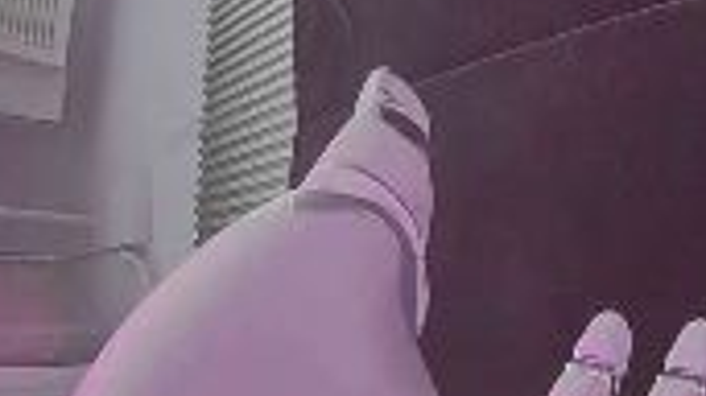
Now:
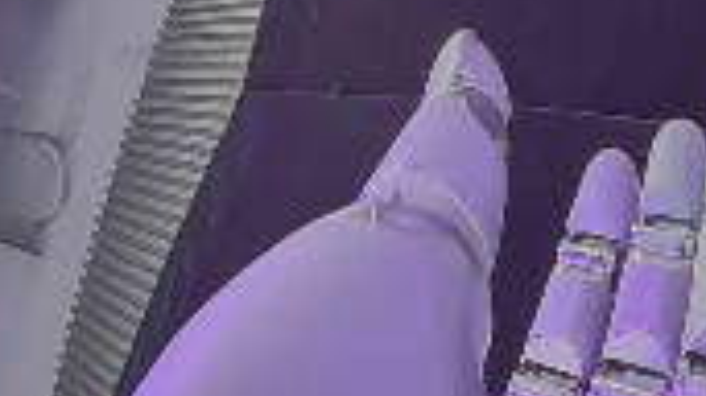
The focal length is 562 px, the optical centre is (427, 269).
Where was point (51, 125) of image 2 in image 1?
[126, 235]
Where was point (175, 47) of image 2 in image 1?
[221, 112]
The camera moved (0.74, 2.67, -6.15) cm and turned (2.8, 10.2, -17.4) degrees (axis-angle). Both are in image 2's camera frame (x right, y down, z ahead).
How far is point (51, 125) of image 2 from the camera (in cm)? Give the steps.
In image 1: (126, 235)
Lens distortion: too large to triangulate
Depth by eye ≈ 158.1 cm
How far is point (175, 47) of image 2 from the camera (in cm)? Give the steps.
In image 1: (221, 112)
Lens distortion: too large to triangulate
Depth by eye ≈ 133.7 cm
